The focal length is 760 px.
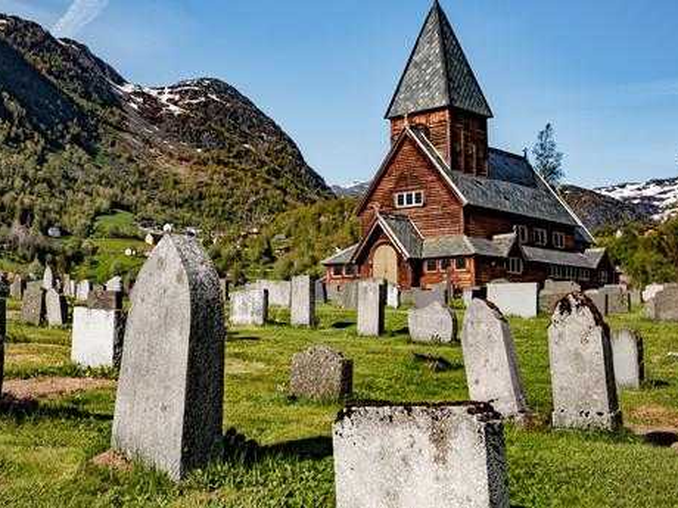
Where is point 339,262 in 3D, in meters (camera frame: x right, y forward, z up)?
(0.03, 49.12, -0.57)

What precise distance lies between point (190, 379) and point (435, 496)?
2808 mm

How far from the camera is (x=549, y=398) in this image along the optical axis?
41.5ft

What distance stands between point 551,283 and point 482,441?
35785 mm

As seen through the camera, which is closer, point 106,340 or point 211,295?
point 211,295

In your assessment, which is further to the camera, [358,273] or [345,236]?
[345,236]

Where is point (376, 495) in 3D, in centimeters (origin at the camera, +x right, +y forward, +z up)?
(24, 500, -158)

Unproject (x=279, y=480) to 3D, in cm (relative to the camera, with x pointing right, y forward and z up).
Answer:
(-52, 665, -198)

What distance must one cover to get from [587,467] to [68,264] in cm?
5870

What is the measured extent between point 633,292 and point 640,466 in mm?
37162

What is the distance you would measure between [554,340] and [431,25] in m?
50.7

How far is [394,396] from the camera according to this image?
12.2 m

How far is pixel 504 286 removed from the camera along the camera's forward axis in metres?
29.0

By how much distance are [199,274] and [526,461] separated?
3.92m

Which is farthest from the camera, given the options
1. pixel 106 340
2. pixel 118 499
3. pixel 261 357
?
pixel 261 357

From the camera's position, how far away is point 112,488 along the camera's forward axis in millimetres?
6410

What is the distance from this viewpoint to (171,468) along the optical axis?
6.65 m

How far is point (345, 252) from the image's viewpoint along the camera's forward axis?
5042cm

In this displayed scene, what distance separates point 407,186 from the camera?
5097cm

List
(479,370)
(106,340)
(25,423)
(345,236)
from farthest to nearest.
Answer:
(345,236) → (106,340) → (479,370) → (25,423)

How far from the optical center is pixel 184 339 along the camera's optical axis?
6.72 meters

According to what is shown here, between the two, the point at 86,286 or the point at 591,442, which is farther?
the point at 86,286

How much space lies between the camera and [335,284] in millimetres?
48161
